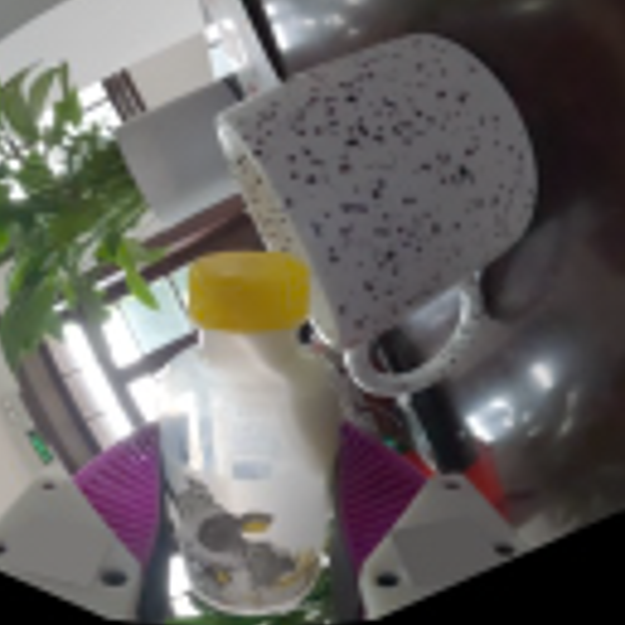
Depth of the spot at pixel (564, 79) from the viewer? 106 millimeters
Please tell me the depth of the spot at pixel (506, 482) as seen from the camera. 339 millimeters
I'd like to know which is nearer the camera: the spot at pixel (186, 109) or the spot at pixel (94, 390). the spot at pixel (186, 109)
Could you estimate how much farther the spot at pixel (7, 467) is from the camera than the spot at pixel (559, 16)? 2646 millimeters
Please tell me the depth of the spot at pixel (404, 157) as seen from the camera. 124 millimeters
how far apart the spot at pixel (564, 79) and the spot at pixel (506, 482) 343 millimeters
